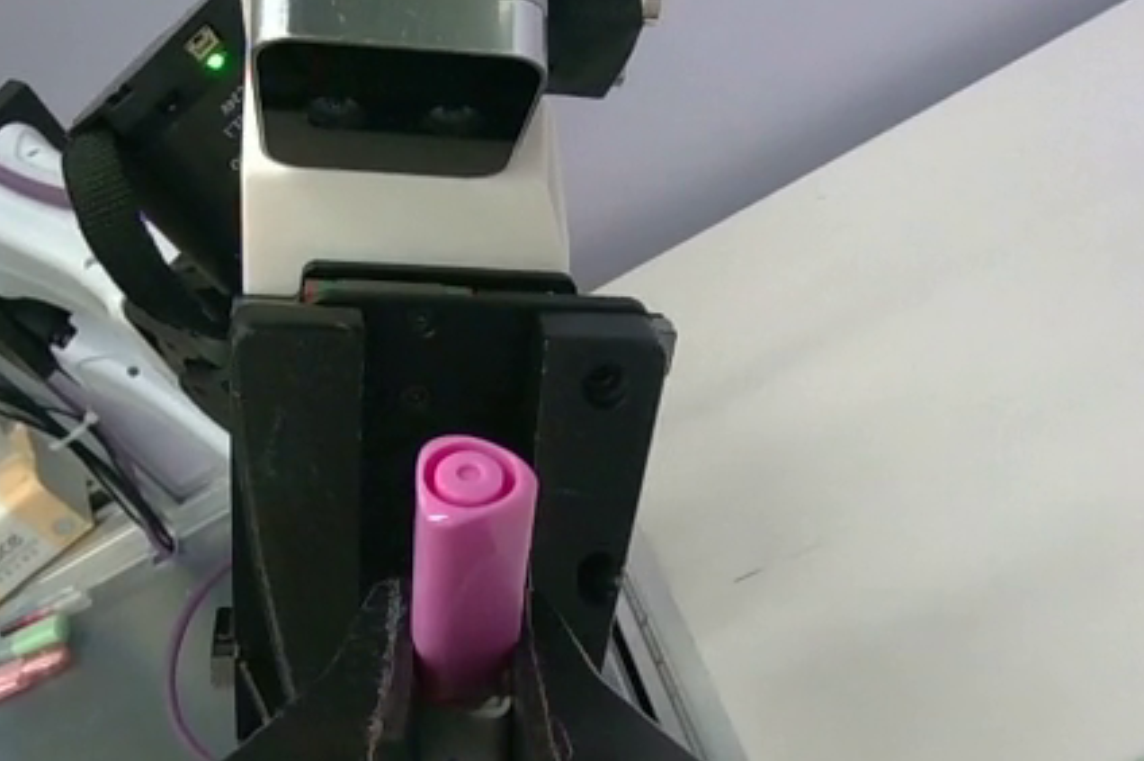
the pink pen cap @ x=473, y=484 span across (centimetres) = 1.2
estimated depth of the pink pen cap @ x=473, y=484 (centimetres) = 10.3
